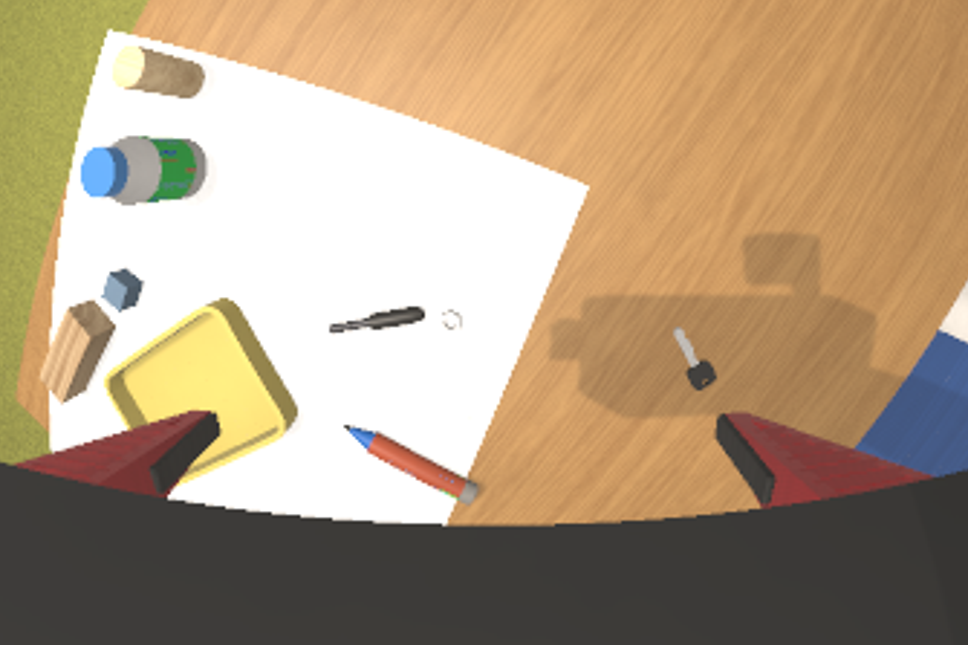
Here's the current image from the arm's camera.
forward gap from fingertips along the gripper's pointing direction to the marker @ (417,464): 237 millimetres
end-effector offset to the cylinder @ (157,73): left by 207 millimetres / up by 121 millimetres / forward by 201 millimetres
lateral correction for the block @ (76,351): left by 332 millimetres
